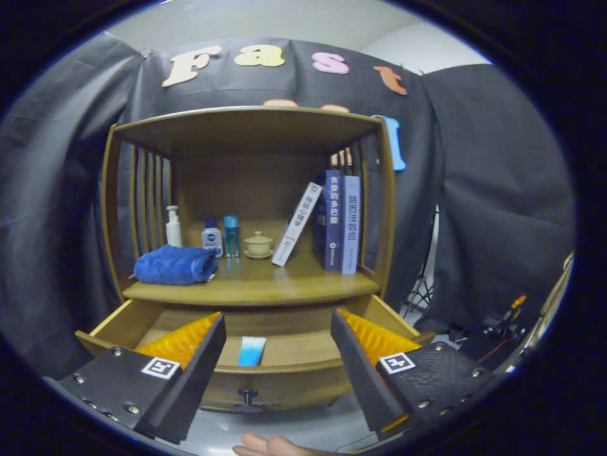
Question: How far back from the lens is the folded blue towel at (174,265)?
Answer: 13.9 inches

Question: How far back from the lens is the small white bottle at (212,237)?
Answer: 22.8 inches

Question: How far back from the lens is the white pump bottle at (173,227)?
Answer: 20.0 inches

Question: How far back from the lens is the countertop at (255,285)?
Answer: 16.1 inches

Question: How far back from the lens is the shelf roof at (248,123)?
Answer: 14.5 inches

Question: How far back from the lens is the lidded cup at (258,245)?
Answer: 23.1 inches

